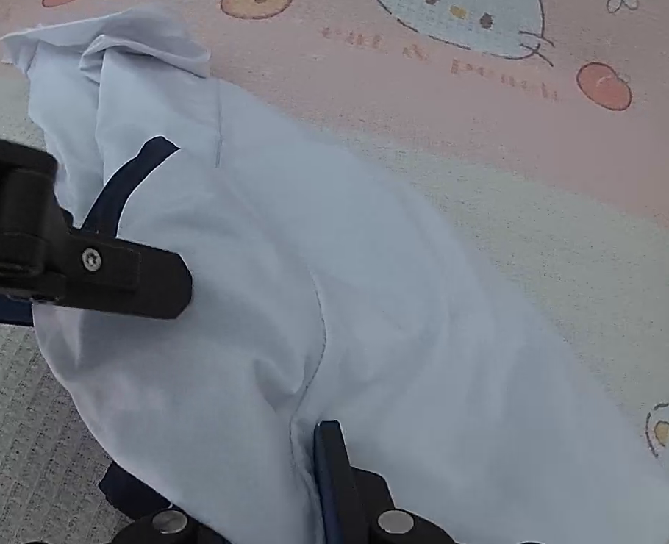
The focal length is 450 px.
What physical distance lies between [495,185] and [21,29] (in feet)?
1.71

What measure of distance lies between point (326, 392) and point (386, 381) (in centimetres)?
2.3

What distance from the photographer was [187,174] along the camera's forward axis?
172 millimetres

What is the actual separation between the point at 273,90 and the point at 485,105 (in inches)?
6.59

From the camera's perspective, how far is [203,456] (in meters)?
0.10

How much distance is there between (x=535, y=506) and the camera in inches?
5.25

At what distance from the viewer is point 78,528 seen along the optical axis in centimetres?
13.9

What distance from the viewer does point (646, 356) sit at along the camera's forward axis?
22.3 cm

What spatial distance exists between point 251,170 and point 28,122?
0.691 ft

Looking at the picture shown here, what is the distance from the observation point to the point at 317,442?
4.32 inches

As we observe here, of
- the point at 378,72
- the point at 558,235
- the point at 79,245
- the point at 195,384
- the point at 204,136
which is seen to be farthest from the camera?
the point at 378,72

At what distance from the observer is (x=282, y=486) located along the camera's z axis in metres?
0.10

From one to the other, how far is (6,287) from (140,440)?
0.176 feet

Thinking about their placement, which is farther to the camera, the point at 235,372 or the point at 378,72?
the point at 378,72

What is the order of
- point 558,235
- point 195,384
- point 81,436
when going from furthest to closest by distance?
point 558,235, point 81,436, point 195,384

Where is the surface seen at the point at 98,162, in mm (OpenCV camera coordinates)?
(-122, -61, 211)

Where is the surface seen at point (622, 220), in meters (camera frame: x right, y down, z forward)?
(0.213, -0.042, 0.286)

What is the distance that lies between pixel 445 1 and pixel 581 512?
0.43 meters

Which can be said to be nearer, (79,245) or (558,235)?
(79,245)

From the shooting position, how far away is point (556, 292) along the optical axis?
24.0 centimetres

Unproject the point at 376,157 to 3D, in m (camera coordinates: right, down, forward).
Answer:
(0.028, -0.073, 0.282)

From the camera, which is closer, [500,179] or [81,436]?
[81,436]

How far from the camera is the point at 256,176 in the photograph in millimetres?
212
